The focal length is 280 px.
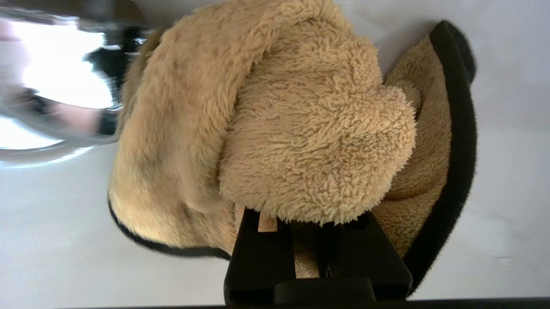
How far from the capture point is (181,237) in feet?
0.37

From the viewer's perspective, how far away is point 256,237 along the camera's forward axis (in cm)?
8.2

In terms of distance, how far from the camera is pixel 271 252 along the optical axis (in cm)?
7.6

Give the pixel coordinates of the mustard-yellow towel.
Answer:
(301, 128)

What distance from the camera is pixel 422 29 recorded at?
0.400ft

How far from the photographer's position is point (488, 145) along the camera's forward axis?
0.514 feet

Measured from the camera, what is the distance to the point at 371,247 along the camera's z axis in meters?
0.08
